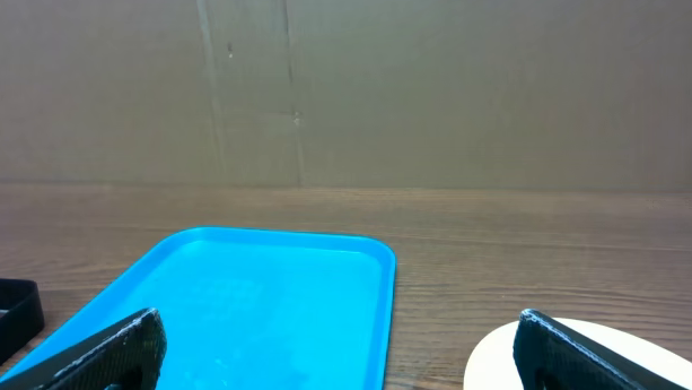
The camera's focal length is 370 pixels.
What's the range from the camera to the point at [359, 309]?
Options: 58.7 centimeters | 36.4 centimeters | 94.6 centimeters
36.4 centimeters

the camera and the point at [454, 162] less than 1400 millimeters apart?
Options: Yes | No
Yes

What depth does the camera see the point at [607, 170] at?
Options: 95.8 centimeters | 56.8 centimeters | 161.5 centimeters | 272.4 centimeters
56.8 centimeters

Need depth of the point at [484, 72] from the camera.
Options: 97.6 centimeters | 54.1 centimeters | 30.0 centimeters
54.1 centimeters

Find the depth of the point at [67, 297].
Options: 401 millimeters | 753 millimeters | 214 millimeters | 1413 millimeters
401 millimeters

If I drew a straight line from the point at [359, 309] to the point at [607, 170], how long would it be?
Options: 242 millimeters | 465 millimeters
465 millimeters

